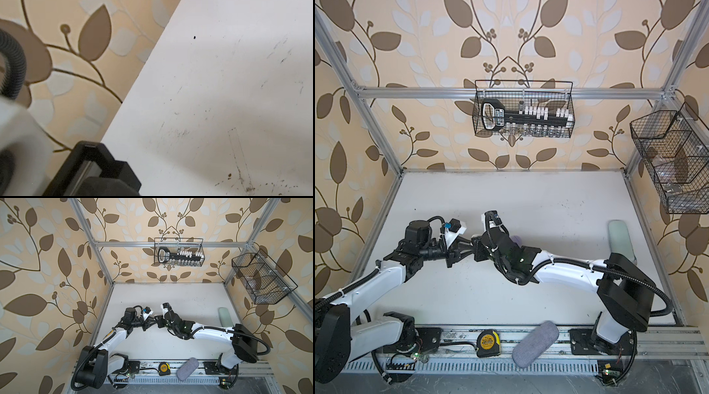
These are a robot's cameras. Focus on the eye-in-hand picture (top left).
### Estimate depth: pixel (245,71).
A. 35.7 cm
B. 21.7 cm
A

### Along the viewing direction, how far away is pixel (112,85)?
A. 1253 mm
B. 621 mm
B

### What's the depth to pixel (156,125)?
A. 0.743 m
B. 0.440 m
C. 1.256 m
B

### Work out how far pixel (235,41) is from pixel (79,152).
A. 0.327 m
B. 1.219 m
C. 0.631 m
A

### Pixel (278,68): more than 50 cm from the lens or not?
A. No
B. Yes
A

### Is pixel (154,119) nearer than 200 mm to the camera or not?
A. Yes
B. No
B

